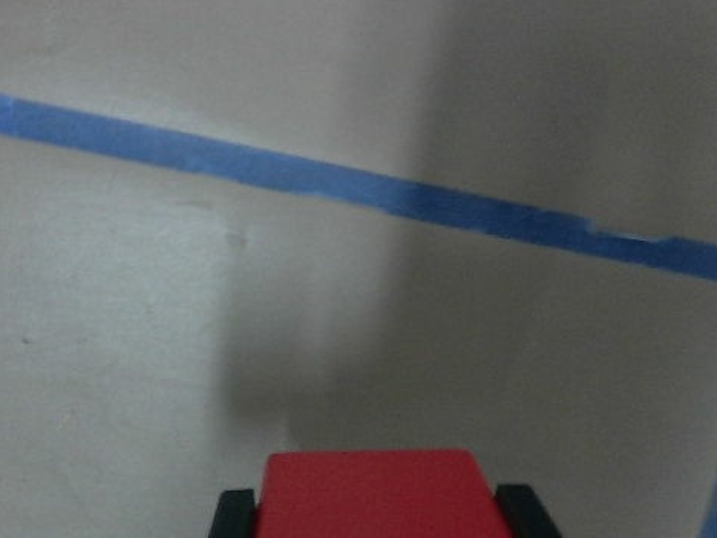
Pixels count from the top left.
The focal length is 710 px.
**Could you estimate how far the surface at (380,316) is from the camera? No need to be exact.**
I'd say 21 cm.

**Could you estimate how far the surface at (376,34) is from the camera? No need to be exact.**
I'd say 20 cm.

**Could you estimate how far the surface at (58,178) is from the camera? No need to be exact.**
I'd say 20 cm.

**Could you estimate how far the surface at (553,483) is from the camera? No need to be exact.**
I'd say 23 cm.

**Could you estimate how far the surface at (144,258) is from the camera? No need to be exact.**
I'd say 21 cm.

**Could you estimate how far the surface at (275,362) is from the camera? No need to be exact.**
I'd say 21 cm.

